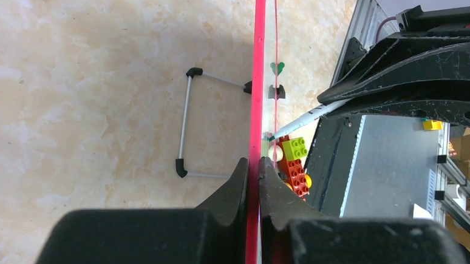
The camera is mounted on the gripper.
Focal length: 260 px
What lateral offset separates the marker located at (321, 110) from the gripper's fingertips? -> 5.9 cm right
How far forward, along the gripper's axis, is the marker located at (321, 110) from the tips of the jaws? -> 8.4 cm
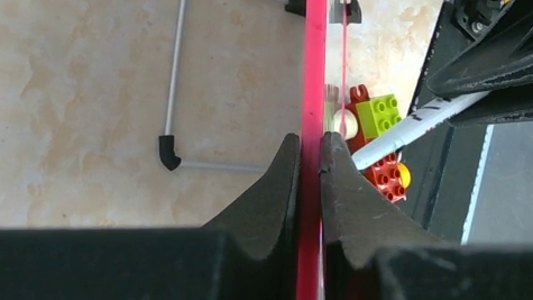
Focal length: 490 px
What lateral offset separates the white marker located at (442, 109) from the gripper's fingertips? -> 5.4 cm right
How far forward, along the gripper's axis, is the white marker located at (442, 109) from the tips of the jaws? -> 4.0 cm
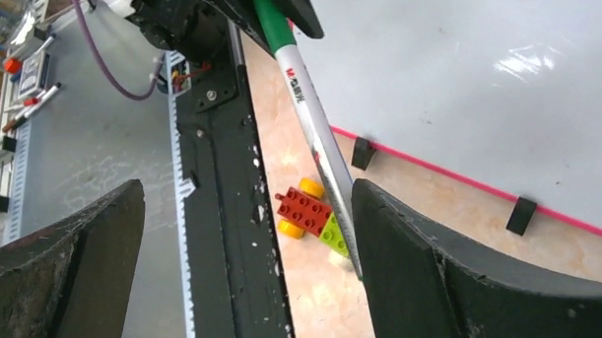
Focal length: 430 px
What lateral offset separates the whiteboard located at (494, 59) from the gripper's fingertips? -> 19.3 cm right
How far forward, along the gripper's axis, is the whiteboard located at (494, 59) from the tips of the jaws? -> 18.2 cm
